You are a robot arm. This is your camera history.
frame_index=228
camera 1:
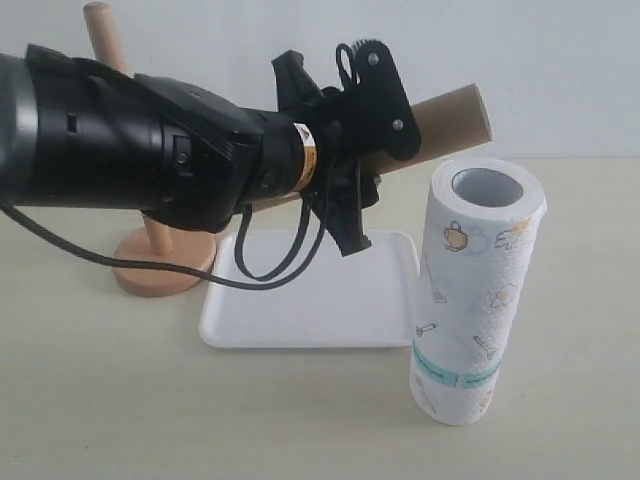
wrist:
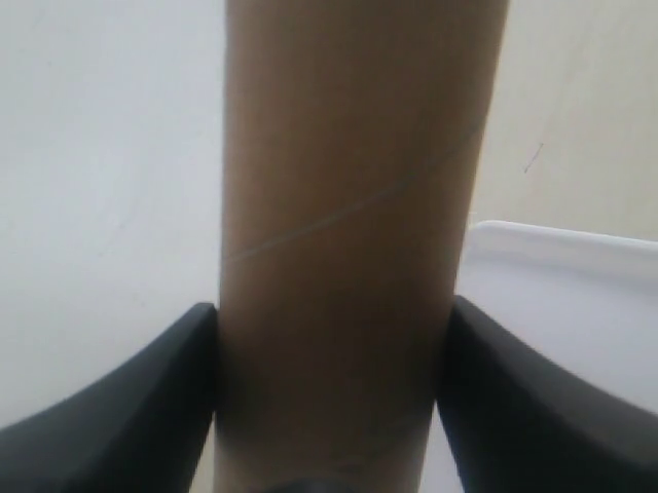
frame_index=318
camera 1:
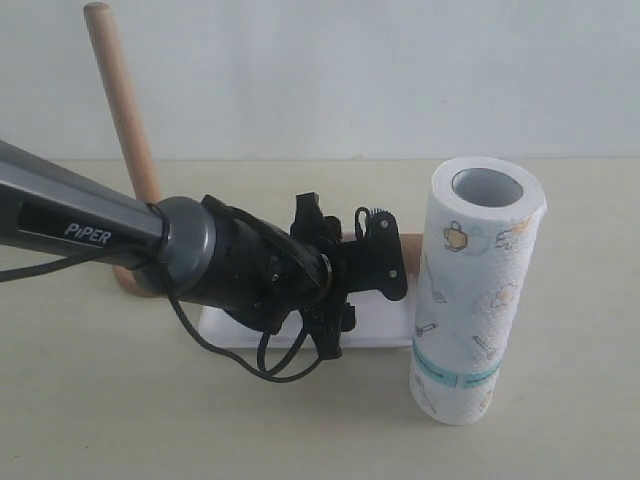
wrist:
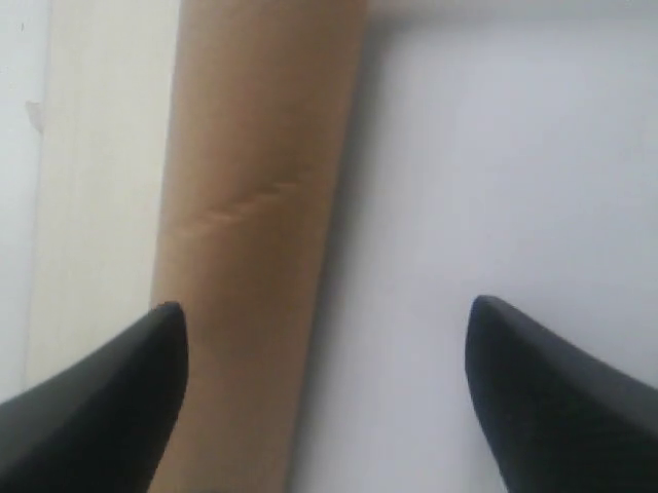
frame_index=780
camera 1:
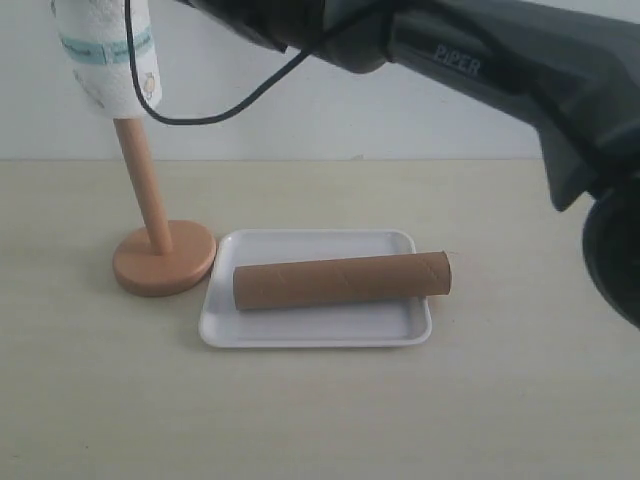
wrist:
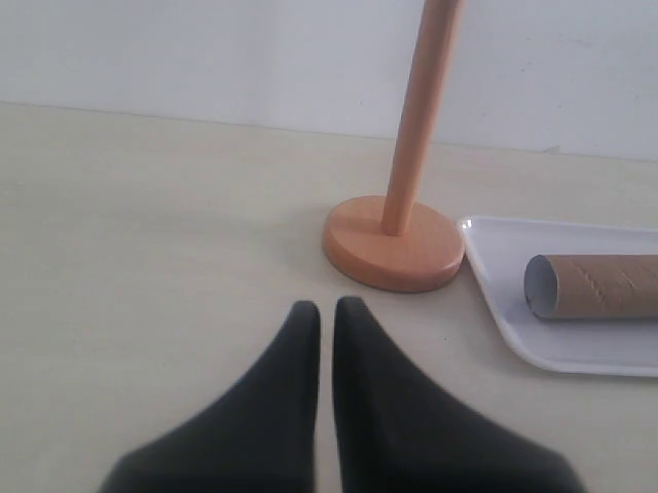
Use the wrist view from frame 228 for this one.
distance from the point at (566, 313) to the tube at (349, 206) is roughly 24cm
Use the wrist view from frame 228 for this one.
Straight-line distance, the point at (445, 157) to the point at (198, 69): 38cm.
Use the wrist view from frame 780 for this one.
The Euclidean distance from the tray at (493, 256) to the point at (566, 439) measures 18cm.
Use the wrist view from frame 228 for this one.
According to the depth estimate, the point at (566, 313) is 28cm from the camera.
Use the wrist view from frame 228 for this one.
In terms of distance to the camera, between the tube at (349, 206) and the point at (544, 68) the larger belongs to the point at (544, 68).
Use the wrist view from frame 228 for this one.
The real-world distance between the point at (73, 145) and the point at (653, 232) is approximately 37cm.
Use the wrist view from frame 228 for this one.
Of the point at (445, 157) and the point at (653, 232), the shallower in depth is the point at (445, 157).
